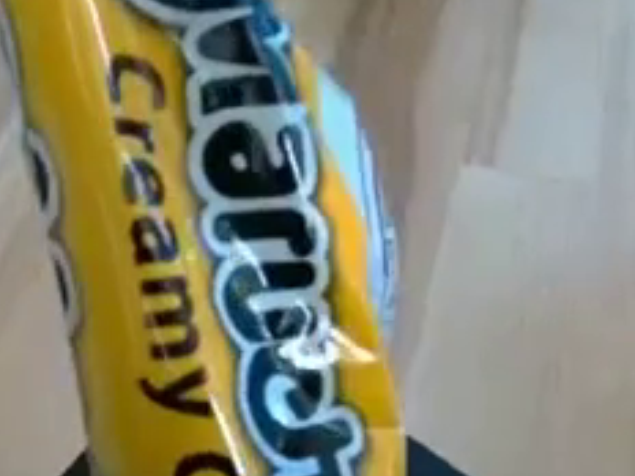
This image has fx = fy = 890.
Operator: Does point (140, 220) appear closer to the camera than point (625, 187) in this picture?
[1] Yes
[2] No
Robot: [1] Yes
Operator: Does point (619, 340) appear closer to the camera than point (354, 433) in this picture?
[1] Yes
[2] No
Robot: [2] No
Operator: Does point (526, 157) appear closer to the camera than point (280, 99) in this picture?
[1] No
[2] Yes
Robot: [1] No
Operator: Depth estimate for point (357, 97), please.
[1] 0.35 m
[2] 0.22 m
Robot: [1] 0.35 m
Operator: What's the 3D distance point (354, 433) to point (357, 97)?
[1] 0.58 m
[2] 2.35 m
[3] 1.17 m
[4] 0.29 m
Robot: [4] 0.29 m
